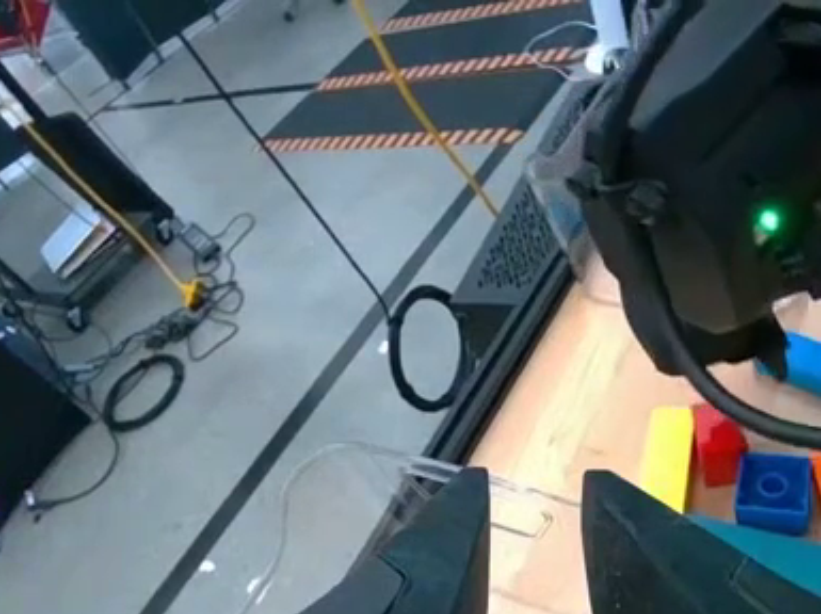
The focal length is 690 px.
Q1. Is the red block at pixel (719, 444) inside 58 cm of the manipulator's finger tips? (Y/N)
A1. Y.

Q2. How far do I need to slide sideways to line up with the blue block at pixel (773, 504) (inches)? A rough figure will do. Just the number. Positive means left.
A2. -5

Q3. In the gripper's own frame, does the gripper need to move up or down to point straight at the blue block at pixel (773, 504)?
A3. down

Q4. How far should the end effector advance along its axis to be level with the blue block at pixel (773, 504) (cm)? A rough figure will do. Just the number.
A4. 19

